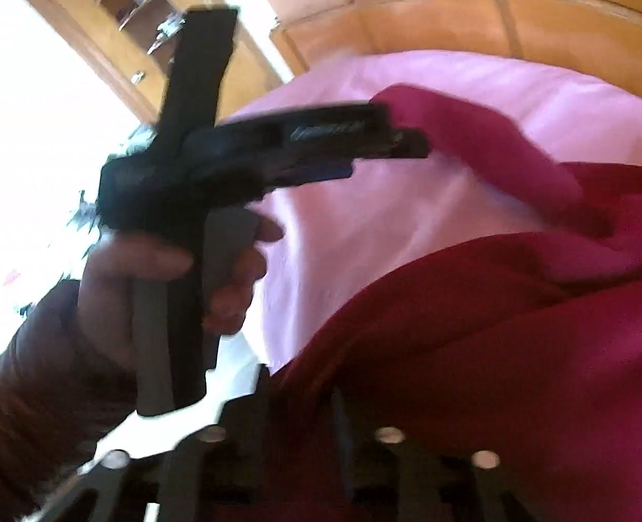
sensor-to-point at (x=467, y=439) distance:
3.7 in.
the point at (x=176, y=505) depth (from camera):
1.7 in.
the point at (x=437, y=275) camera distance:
4.9 in.
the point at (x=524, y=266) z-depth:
5.1 in.
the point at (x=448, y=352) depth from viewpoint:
4.3 in.
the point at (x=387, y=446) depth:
2.6 in.
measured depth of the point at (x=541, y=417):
3.5 in.
